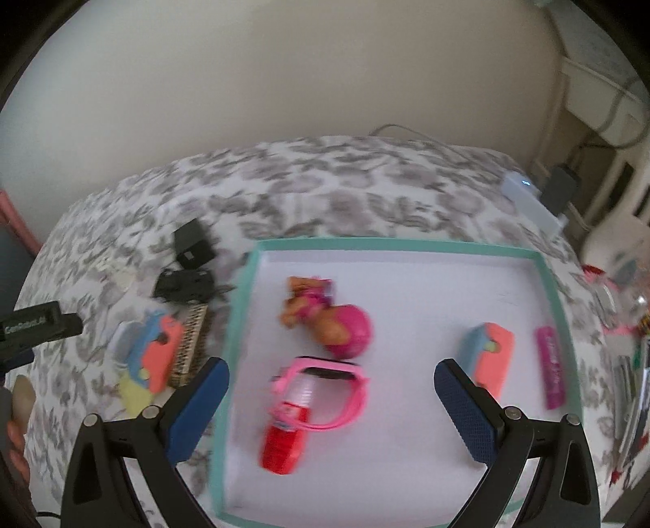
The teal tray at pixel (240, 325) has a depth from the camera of 188 millimeters.
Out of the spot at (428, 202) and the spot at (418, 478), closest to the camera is the spot at (418, 478).
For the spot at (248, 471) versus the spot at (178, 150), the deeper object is the spot at (178, 150).
